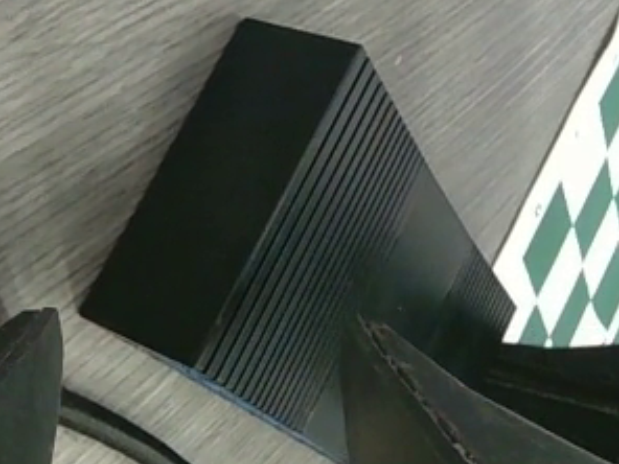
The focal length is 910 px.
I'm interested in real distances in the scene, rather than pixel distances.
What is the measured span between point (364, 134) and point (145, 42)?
0.046 metres

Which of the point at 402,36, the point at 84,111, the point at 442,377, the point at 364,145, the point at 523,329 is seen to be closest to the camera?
the point at 442,377

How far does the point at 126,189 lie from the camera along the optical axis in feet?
0.537

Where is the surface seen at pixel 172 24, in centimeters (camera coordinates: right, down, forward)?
(-2.5, -3.8, 16.1)

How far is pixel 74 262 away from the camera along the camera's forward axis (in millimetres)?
158

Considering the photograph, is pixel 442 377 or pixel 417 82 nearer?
pixel 442 377

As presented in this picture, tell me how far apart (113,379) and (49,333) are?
4.7 centimetres

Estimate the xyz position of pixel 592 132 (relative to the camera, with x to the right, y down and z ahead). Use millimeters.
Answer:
(114, -41, 382)

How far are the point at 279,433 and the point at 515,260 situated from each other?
144 millimetres

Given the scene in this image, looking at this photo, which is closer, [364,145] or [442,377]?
[442,377]

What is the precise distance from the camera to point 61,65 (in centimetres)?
14.2

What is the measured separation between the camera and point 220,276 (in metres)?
0.157

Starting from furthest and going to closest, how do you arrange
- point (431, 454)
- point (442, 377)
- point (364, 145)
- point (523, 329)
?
point (523, 329)
point (364, 145)
point (442, 377)
point (431, 454)

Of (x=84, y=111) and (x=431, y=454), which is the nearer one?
(x=431, y=454)

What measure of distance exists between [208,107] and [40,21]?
0.042 m

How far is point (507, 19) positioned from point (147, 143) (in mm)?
155

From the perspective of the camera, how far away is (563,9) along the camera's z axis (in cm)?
31.9

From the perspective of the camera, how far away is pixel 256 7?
0.589 feet

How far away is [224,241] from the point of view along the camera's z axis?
0.522 feet

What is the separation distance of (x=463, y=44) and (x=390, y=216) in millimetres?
86

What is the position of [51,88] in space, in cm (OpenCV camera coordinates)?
(-4.2, -2.3, 14.2)

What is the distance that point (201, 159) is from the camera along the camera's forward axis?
0.167m

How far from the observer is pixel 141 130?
0.532 ft
